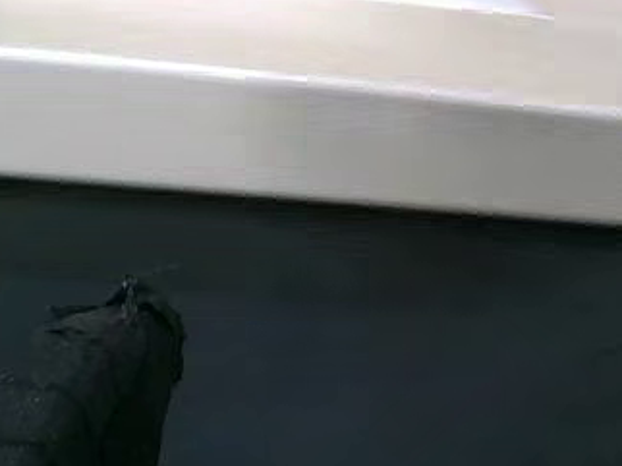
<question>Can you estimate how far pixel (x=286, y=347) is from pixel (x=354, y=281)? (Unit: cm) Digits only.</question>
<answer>2.3</answer>
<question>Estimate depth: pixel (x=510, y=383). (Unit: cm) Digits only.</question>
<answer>15.5</answer>
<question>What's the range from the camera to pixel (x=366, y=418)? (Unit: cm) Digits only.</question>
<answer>14.8</answer>
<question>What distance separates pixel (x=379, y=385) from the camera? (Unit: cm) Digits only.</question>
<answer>15.4</answer>
